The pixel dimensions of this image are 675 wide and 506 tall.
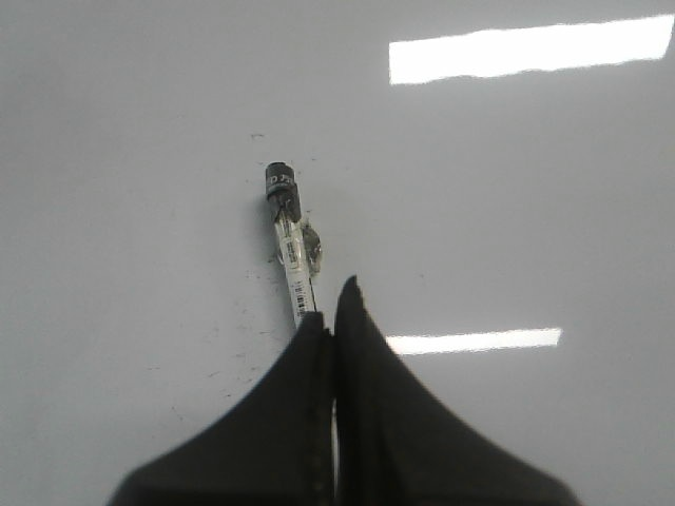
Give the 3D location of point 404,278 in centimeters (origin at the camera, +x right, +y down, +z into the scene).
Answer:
(4.4, 3.3, 34.7)

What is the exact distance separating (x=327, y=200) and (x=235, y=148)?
79 millimetres

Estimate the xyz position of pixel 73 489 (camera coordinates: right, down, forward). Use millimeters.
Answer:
(-162, 159, 318)

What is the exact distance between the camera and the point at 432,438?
0.070 m

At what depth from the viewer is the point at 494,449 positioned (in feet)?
0.225

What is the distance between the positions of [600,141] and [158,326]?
1.086 ft

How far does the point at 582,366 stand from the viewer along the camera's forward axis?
0.328 metres

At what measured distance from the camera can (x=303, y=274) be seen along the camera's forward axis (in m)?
0.326

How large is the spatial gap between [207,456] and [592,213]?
35.1 cm

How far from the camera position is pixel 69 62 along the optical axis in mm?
401

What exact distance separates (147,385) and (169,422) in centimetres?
2.8

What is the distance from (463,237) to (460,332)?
0.064 m

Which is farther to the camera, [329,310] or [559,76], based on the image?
[559,76]

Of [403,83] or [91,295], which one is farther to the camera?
[403,83]

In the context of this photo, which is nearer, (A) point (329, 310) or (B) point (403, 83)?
(A) point (329, 310)

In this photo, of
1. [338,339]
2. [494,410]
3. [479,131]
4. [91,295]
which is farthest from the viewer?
[479,131]

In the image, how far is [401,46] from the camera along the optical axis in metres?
0.397

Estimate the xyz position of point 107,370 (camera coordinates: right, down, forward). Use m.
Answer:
(-0.149, 0.091, 0.337)

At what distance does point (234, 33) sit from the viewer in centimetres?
40.4

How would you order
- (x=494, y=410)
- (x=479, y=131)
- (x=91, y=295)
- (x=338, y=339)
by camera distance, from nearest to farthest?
(x=338, y=339), (x=494, y=410), (x=91, y=295), (x=479, y=131)

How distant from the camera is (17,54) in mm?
405

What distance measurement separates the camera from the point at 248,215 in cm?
36.3
